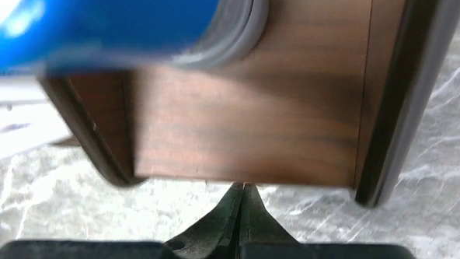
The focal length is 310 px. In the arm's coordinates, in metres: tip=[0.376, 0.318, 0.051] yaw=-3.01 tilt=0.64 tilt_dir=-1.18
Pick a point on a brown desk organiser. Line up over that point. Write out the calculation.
Brown desk organiser: pixel (322, 107)
Spot straight below the gripper: (257, 168)
Error right in the picture ≈ 0.034 m
Error up in the picture ≈ 0.046 m
Picture right, in the arm's axes = (cos(yaw), sin(yaw)) = (cos(-3.01), sin(-3.01)) = (-0.991, -0.131)
Picture up, in the arm's axes = (-sin(yaw), cos(yaw)) = (0.131, -0.991)
Move = error right · picture right + error up · picture up = 0.034 · (-0.991, -0.131) + 0.046 · (0.131, -0.991) = (-0.028, -0.050) m
New position = tip + move = (0.376, 0.318) + (-0.028, -0.050) = (0.348, 0.268) m
Length of the move = √((-0.028)² + (-0.050)²) = 0.057 m
Lined up before the move (within 0.02 m)? 0.057 ≥ 0.02, so no
